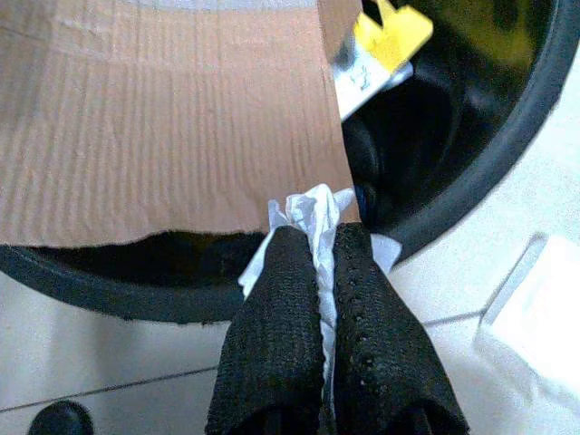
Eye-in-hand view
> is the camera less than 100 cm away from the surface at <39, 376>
yes
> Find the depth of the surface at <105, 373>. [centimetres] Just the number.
41.1
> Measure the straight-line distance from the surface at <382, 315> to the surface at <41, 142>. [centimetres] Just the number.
15.6
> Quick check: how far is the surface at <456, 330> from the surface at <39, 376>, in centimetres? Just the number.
46.9
